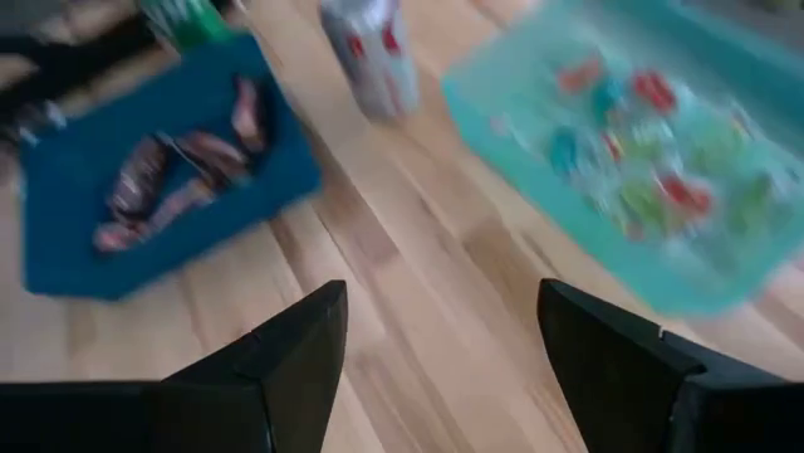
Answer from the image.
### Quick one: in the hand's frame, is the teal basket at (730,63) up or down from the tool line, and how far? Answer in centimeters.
6 cm up

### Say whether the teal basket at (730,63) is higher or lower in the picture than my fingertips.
higher

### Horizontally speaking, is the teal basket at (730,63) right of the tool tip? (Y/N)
Y

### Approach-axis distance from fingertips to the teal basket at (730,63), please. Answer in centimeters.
24 cm

